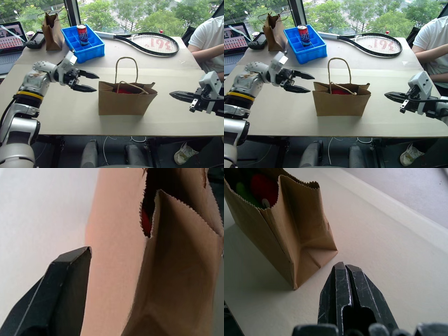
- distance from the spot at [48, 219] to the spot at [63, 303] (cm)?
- 26.2 cm
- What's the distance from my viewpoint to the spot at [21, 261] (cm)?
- 26.7 cm
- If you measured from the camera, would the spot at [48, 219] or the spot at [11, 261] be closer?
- the spot at [11, 261]
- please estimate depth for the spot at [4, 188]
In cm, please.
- 37.0 cm
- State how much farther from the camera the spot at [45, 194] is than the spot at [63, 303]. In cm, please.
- 28.9 cm
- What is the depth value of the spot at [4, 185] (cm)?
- 37.4 cm
